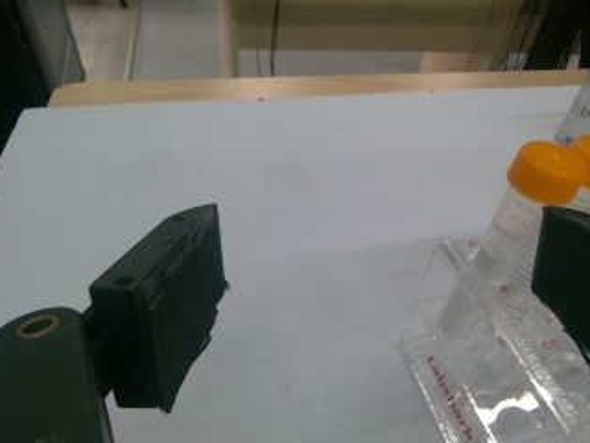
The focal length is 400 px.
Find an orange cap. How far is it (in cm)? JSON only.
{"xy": [548, 170], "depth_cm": 11.7}
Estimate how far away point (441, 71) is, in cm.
220.8
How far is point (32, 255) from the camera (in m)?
0.22
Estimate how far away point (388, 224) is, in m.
0.28
